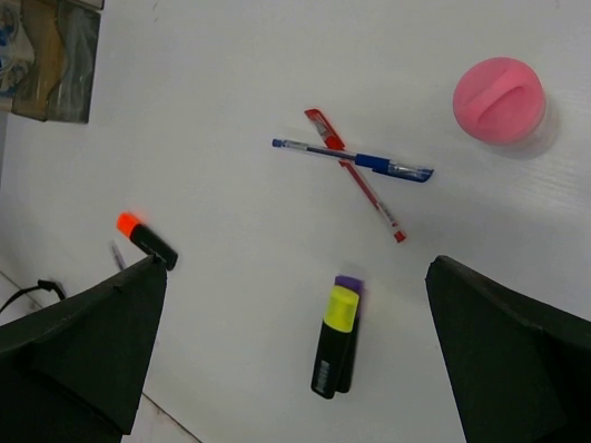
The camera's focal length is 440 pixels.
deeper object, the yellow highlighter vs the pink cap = yellow highlighter
